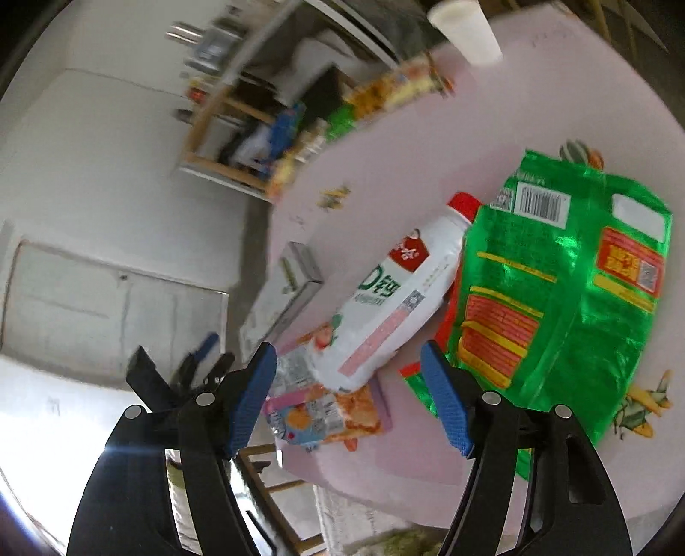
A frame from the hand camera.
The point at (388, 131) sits 0.267 metres from the camera.
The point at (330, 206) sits 0.314 metres from the camera.
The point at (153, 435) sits 0.057 metres from the camera.
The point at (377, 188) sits 0.261 metres from the camera.
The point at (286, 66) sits 1.088 metres from the camera.
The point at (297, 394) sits 0.278 metres from the camera.
